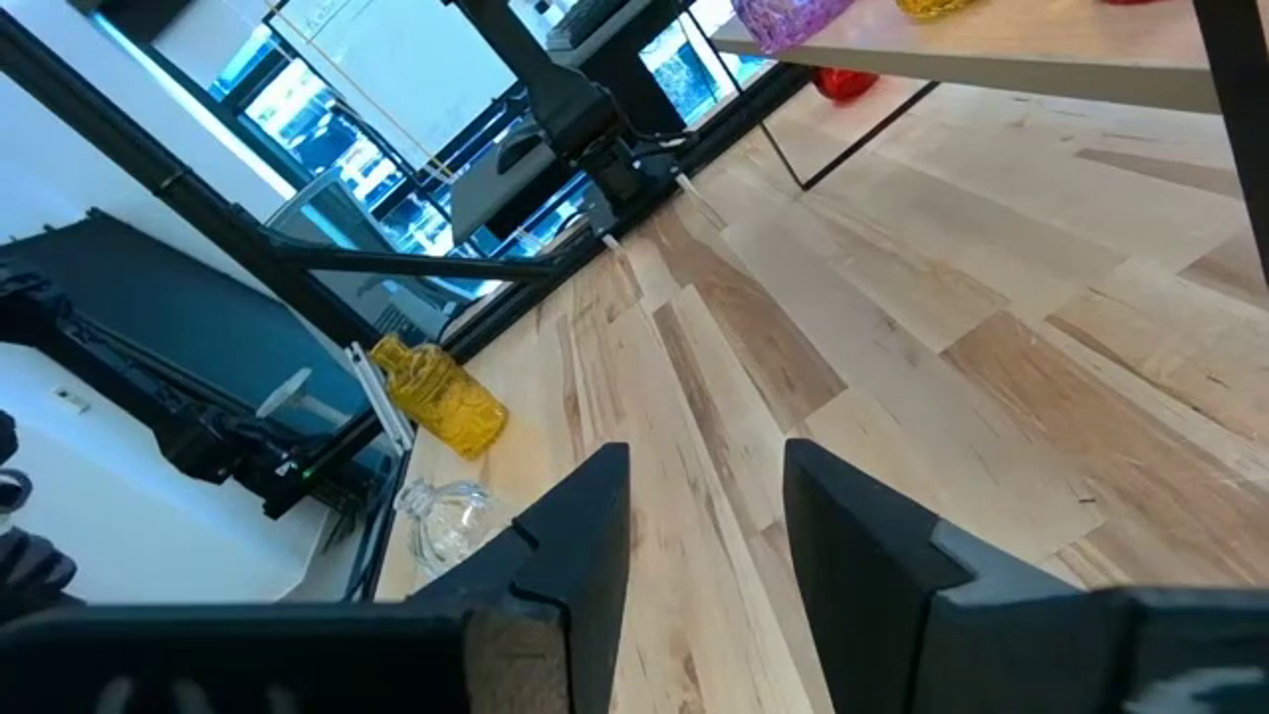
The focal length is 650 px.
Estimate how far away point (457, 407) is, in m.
0.576
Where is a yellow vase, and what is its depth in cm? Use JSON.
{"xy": [439, 393], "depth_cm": 56.8}
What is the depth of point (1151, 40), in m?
0.148
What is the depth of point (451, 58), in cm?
310.3
